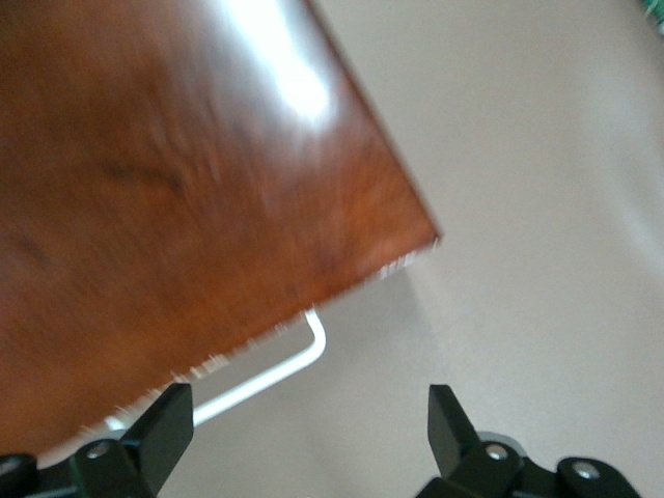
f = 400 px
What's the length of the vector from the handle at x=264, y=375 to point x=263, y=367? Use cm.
0.8 centimetres.
